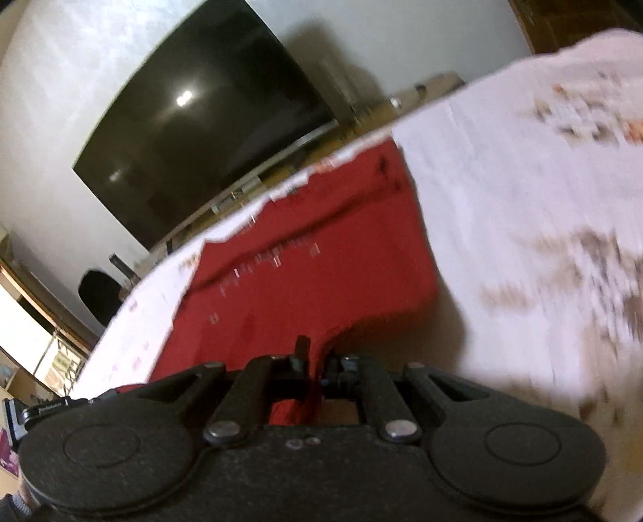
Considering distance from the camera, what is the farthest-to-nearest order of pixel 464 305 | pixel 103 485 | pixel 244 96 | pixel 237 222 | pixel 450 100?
1. pixel 244 96
2. pixel 237 222
3. pixel 450 100
4. pixel 464 305
5. pixel 103 485

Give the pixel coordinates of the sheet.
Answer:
(523, 241)

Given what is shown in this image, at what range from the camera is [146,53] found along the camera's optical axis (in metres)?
0.944

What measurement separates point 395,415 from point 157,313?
0.627 meters

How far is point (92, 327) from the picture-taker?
2511mm

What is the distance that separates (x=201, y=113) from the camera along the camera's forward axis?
0.934 metres

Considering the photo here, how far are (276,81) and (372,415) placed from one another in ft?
3.466

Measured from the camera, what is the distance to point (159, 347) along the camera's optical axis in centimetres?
45.2

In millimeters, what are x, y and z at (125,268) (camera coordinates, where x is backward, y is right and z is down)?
(-1672, -1251, -44)

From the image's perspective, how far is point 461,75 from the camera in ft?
3.092

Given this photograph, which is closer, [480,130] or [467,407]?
[467,407]

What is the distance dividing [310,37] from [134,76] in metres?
0.720

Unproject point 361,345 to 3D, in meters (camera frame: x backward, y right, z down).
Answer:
(-0.210, 0.033, 0.051)

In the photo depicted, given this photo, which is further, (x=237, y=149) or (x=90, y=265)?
(x=90, y=265)

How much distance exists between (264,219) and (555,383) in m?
0.508

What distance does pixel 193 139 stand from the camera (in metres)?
1.008

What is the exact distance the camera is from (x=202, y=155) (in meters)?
1.057

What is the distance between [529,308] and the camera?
0.536 feet
